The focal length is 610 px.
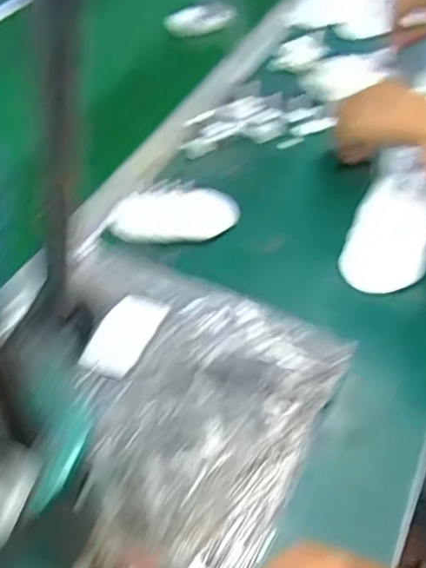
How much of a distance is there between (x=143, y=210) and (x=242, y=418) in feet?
0.868

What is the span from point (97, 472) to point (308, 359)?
0.591 ft

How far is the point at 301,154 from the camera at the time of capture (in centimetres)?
71.2

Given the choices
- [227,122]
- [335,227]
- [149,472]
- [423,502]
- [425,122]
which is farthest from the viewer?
[423,502]

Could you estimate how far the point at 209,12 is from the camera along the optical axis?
3.152 ft

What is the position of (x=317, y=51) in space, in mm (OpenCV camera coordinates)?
(136, -304, 851)

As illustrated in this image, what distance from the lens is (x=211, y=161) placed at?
0.700 m

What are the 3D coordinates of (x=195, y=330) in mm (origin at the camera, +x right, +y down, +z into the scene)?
(-13, 35, 452)

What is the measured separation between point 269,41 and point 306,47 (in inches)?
4.38

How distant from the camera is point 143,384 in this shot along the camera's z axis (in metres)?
0.420

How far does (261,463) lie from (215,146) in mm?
414

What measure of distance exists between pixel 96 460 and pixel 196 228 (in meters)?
0.281

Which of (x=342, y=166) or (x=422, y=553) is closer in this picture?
(x=342, y=166)

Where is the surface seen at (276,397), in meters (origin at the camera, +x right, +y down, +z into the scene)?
(0.046, 0.083, 0.447)

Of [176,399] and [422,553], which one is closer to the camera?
[176,399]

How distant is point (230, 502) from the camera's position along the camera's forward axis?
1.321 feet

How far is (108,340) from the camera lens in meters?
0.436

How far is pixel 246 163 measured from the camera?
70.7 cm

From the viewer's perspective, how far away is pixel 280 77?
0.837m

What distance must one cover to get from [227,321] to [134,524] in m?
0.165

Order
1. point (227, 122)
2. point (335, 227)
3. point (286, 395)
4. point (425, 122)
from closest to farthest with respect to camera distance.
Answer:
point (286, 395) < point (425, 122) < point (335, 227) < point (227, 122)

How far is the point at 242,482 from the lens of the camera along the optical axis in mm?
412

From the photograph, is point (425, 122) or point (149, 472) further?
point (425, 122)
